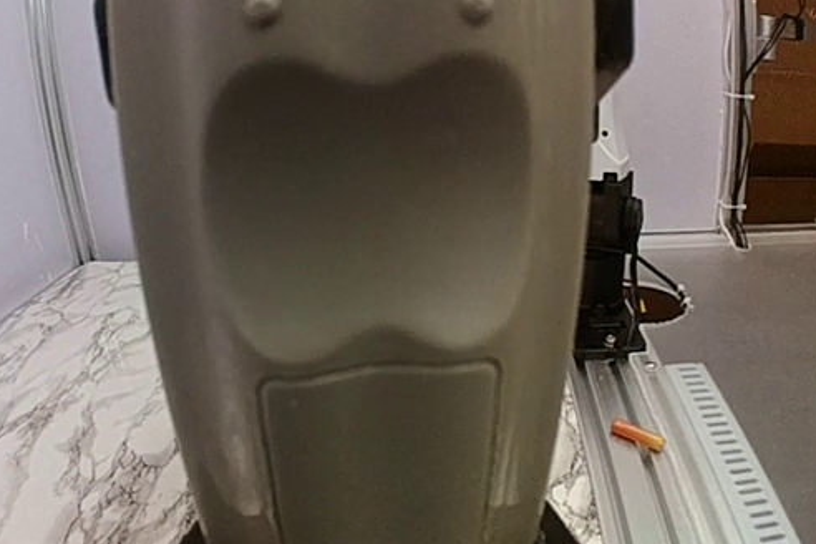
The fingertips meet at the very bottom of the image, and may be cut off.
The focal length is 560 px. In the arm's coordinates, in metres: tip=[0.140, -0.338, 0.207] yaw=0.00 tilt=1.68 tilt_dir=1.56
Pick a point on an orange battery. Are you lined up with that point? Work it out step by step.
Orange battery: at (624, 432)
Going straight down, the gripper lands: below the image
Gap right in the image ~ 0.164 m
Gap up in the image ~ 0.231 m
Image right, in the arm's axes = (cos(yaw), sin(yaw)) = (cos(0.00), sin(0.00)) = (1.000, 0.000)
Image up, in the arm's axes = (-sin(yaw), cos(yaw)) = (0.000, 1.000)
Move = gap right * image right + gap up * image up = 0.164 * (1.000, 0.000) + 0.231 * (0.000, 1.000) = (0.164, 0.231) m
Target = tip + move = (0.140, -0.338) + (0.164, 0.231) = (0.304, -0.107) m
Length of the move = sqrt(0.164**2 + 0.231**2) = 0.283 m
Lined up (within 0.02 m)? 0.283 >= 0.02, so no
